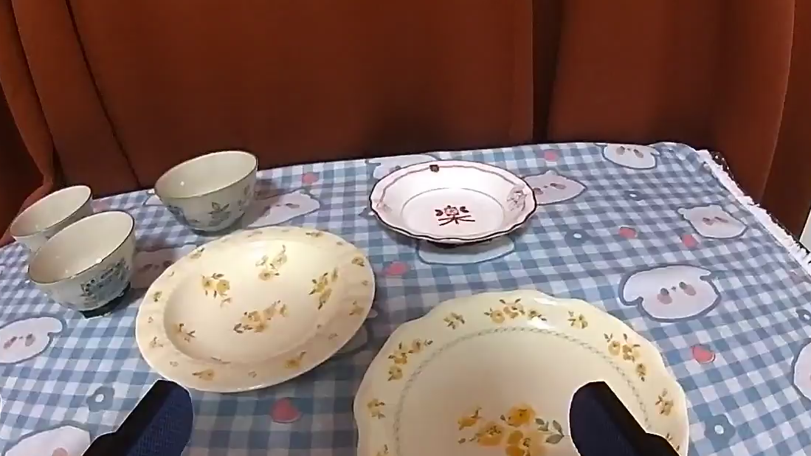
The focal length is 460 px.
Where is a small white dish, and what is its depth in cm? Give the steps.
Pixel: (443, 201)
Edge pixels: (370, 202), (536, 202)
Size in pixels = 536 - 370 = 166 px
Actual size ~ 17.6 cm
Depth = focal length * actual size / size in pixels = 460 * 17.6 / 166 = 48.8 cm
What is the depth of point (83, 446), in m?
0.276
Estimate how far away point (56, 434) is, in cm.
28.3
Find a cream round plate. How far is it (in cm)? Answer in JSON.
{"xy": [467, 451], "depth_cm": 26.4}
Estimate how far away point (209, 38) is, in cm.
51.0
